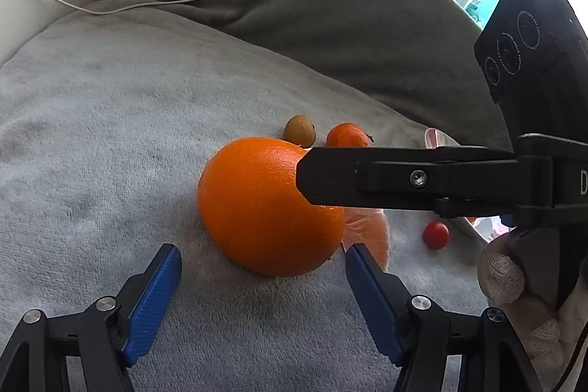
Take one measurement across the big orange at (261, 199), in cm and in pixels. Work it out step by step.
Actual size ≈ 7.0 cm
Endpoints: (227, 144), (307, 272)
Size in pixels = √((307 - 227)² + (272 - 144)²) = 151 px
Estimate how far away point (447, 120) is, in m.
0.400
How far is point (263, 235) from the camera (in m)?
0.112
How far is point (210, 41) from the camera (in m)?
0.265
